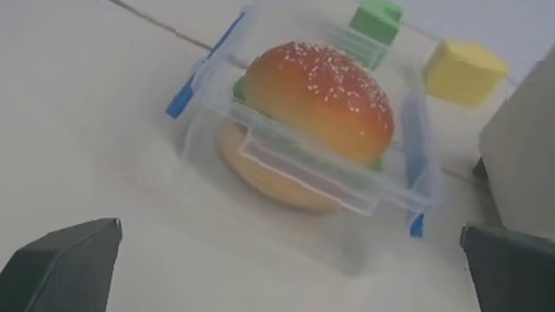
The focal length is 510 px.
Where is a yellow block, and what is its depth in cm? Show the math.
Position in the image: (465, 70)
Opposite edges: (429, 59), (497, 88)
Size in the image = √((497 − 429)² + (88 − 59)²) = 74 px
Real size ≈ 7.4 cm
Distance = focal length × real size / size in the image = 510 × 7.4 / 74 = 51.0 cm
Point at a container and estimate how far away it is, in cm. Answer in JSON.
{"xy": [311, 143], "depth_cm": 26.3}
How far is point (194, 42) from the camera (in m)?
0.38
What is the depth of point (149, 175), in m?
0.26
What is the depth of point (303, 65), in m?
0.28
